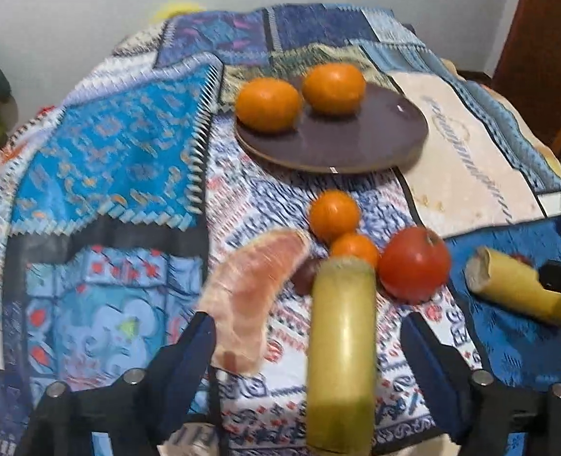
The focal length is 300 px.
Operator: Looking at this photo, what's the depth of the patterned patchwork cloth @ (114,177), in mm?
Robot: 233 millimetres
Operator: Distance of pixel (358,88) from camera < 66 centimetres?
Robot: Yep
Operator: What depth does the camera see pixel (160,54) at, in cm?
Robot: 40.4 centimetres
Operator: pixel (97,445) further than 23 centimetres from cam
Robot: Nope
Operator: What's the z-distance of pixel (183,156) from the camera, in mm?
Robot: 262 millimetres
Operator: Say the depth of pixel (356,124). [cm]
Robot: 28.9 centimetres
